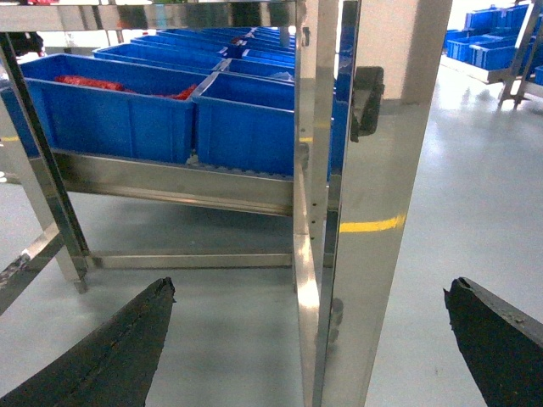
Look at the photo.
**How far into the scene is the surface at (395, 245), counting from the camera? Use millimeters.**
196 mm

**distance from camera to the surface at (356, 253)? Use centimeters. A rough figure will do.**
20 cm

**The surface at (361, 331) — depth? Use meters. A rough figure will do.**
0.24 m

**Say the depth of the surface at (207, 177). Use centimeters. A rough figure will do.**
85 cm

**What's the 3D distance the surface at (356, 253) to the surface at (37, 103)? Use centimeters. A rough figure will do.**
90 cm

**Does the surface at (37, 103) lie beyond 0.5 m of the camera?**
Yes

